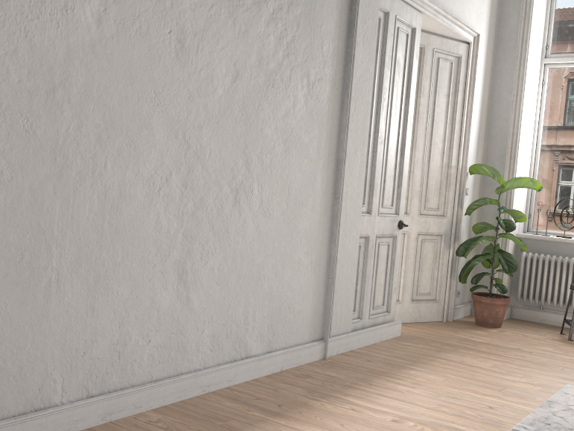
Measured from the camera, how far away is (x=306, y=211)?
452cm

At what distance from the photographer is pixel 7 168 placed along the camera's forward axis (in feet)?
9.10

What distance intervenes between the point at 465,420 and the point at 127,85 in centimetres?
254

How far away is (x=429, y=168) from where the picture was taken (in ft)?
21.1

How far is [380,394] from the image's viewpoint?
404 cm

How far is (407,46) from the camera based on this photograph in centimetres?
555

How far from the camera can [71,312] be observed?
3078mm

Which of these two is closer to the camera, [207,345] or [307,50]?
[207,345]

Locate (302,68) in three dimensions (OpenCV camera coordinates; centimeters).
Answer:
(10, -96, 434)

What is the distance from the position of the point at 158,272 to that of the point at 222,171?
708mm

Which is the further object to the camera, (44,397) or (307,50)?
(307,50)

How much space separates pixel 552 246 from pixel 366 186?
2905 millimetres

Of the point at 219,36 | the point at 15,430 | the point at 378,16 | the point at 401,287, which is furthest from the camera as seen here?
the point at 401,287

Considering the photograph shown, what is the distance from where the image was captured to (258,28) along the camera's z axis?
3959 millimetres

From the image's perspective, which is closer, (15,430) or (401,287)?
(15,430)

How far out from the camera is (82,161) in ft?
10.0

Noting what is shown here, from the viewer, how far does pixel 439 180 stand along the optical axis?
6527 millimetres

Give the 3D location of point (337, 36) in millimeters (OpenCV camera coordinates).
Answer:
(355, -1250, 4637)

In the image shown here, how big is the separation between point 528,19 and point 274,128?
410cm

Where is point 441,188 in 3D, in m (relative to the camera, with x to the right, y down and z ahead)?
(1.55, -0.27, 6.53)

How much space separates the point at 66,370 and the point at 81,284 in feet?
1.32

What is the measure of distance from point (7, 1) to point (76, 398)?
177 cm

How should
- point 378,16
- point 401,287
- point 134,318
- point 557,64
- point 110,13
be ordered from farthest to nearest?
point 557,64
point 401,287
point 378,16
point 134,318
point 110,13
